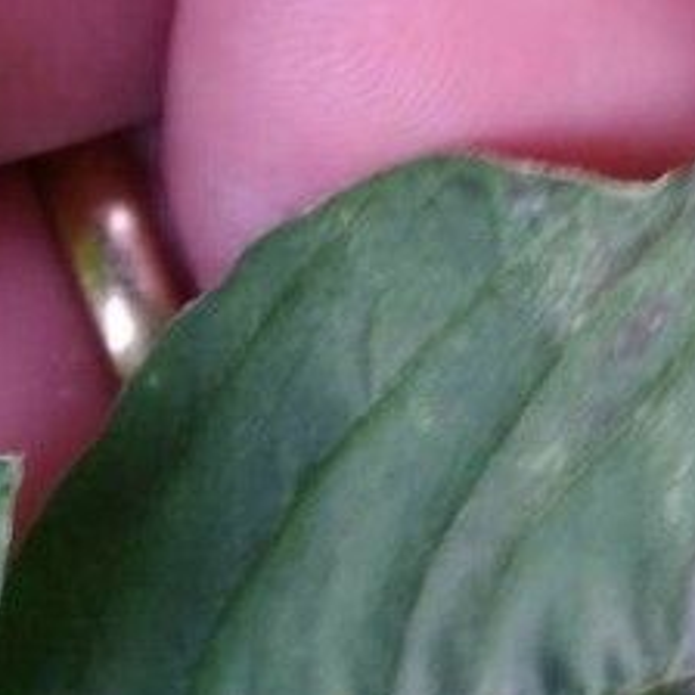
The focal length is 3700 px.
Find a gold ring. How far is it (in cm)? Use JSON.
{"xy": [113, 246], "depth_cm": 22.1}
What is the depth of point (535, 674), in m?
0.166
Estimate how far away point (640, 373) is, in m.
0.165
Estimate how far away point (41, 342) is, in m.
0.220
